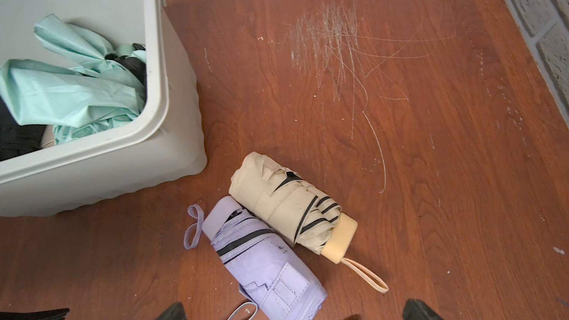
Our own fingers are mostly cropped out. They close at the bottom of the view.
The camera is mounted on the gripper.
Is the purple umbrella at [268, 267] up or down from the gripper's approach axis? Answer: Down
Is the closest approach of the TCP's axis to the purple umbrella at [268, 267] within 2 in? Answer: No
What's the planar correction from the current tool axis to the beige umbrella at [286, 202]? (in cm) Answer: 1.7 cm to the left, then 4.5 cm down
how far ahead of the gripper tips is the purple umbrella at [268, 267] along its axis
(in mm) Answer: 118 mm
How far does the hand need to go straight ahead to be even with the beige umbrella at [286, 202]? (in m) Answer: 0.162 m
